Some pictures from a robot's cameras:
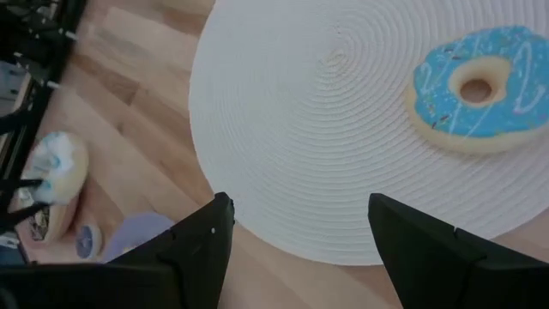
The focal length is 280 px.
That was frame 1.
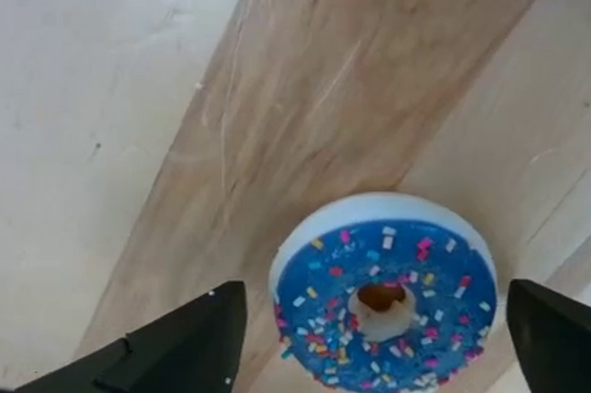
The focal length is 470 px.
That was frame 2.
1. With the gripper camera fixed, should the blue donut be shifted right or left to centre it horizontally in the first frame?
Left
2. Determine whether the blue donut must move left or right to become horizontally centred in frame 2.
Left
